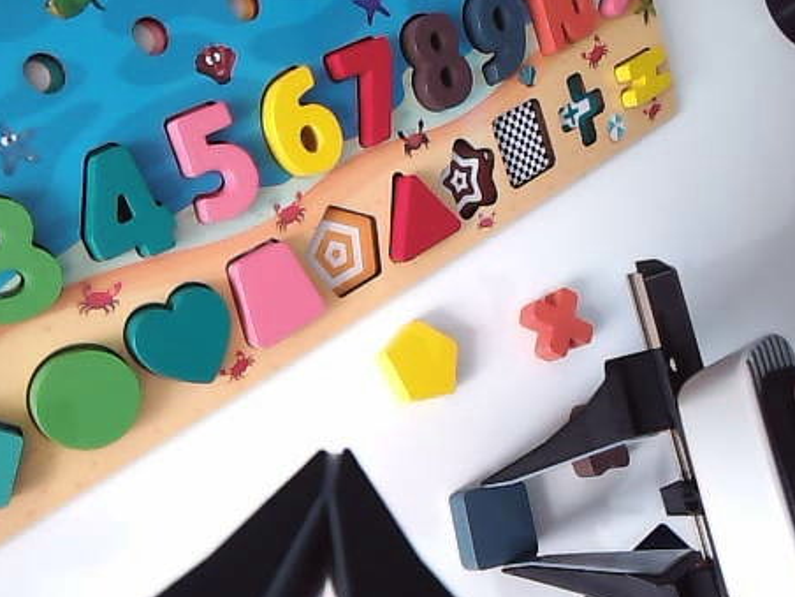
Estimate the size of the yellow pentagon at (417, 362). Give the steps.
Actual size ≈ 3.3 cm
Edges: (417, 321), (417, 398)
Size in pixels = 398 - 321 = 77 px
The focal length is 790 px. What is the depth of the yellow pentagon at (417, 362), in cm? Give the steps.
Distance from the camera = focal length · actual size / size in pixels = 790 · 3.3 / 77 = 33.9 cm
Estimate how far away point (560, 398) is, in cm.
37.7
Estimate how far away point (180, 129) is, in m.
0.27
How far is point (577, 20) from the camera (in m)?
0.38
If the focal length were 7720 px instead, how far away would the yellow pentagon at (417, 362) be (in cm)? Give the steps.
Distance from the camera = focal length · actual size / size in pixels = 7720 · 3.3 / 77 = 330.9 cm
